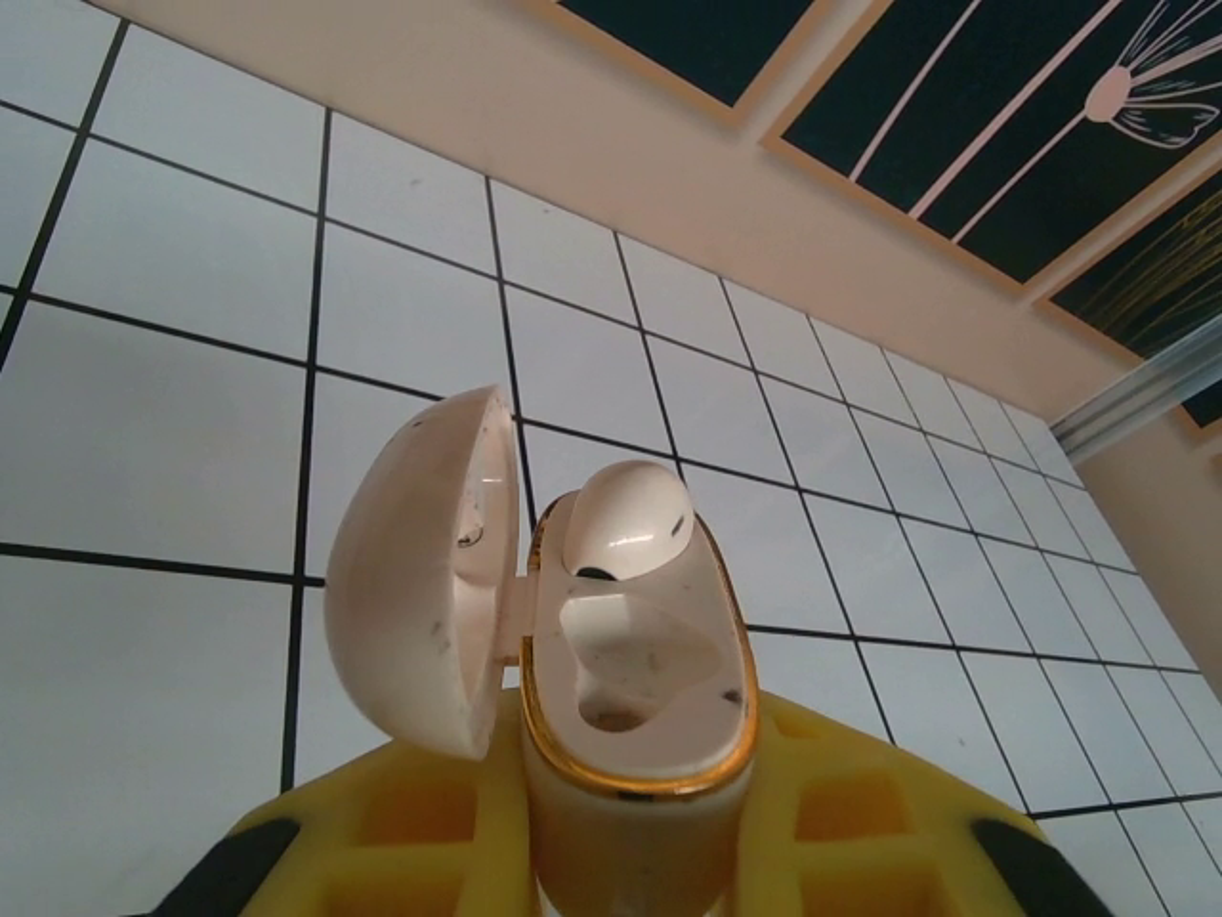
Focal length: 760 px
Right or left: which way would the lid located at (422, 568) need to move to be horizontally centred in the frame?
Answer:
right
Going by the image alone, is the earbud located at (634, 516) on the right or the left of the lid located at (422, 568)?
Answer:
right
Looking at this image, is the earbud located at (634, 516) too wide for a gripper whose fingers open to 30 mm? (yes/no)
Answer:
no
